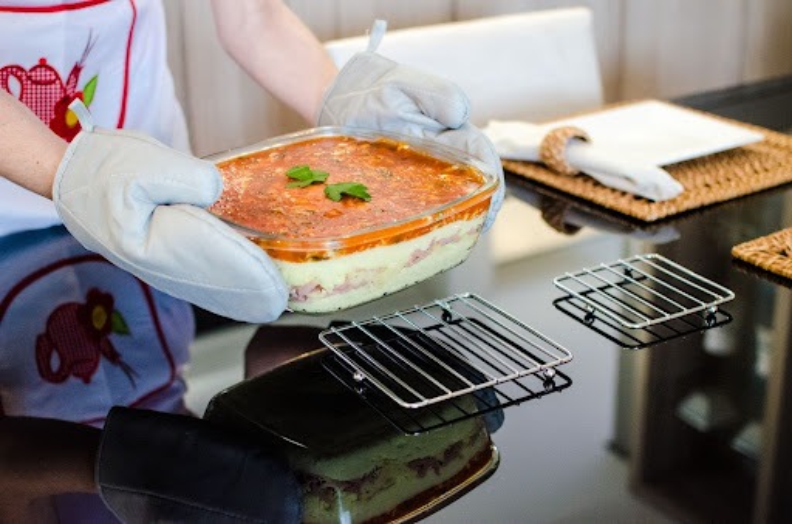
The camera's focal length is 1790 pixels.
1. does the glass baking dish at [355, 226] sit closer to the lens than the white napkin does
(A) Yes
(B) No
A
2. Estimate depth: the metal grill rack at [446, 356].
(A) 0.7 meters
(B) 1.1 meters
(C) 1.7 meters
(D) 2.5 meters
C
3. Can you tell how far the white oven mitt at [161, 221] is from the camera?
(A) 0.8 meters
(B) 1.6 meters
B
